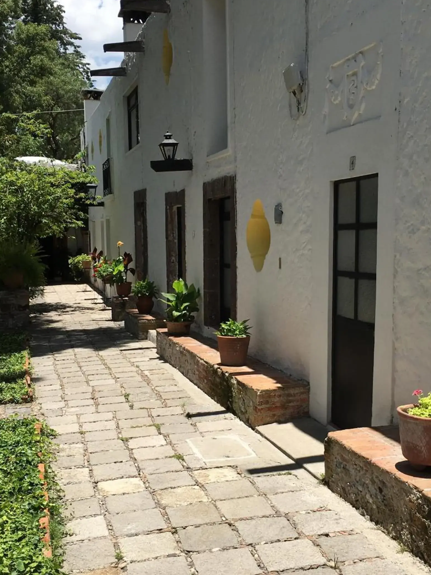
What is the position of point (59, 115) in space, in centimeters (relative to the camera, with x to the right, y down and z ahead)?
(-758, -832, 3142)

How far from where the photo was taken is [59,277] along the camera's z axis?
24788mm

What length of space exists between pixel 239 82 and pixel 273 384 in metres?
3.61

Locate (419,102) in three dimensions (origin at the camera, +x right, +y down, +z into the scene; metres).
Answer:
(1.30, -1.18, 4.14)

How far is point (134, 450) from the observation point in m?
5.33

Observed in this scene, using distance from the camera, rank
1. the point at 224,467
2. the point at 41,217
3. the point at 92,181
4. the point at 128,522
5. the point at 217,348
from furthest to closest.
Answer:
the point at 92,181 → the point at 41,217 → the point at 217,348 → the point at 224,467 → the point at 128,522

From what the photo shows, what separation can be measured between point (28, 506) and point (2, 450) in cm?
118

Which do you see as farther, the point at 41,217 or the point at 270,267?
the point at 41,217

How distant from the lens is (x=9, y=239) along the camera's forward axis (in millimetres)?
13206

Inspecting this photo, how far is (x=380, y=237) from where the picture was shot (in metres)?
4.58

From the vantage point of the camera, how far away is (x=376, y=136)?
466 cm

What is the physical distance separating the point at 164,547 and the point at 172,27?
872 cm

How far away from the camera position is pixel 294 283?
620 cm

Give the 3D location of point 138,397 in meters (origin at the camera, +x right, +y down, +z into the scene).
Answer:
(-0.86, 1.24, 7.17)

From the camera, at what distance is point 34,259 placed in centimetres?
1271

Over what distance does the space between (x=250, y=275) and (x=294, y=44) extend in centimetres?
250

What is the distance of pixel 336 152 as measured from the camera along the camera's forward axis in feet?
17.2

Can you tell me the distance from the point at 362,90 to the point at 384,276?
1.42 meters

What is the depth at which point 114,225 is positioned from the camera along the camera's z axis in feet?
56.8

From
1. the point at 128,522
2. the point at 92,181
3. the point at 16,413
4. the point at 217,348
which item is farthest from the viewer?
the point at 92,181

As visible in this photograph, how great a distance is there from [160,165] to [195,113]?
89cm

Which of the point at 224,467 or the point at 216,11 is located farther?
the point at 216,11

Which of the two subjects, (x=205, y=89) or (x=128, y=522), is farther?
(x=205, y=89)
